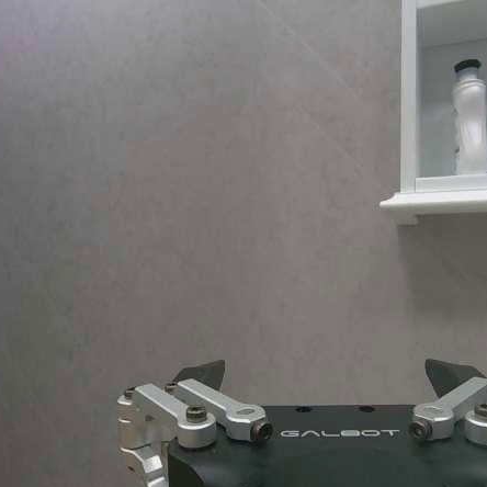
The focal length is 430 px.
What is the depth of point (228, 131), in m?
0.710
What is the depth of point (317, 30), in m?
0.659
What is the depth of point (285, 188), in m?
0.671
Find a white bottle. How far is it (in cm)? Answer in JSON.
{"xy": [471, 88], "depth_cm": 50.9}
